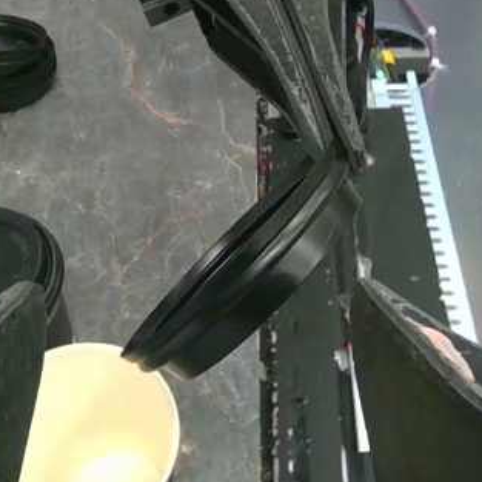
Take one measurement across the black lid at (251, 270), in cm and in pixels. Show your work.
Actual span ≈ 7.4 cm
Edges: (153, 368), (347, 175)
Span in the image = √((347 - 153)² + (368 - 175)²) = 274 px
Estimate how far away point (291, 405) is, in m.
0.401
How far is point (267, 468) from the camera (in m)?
0.380
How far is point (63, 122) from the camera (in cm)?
57.7
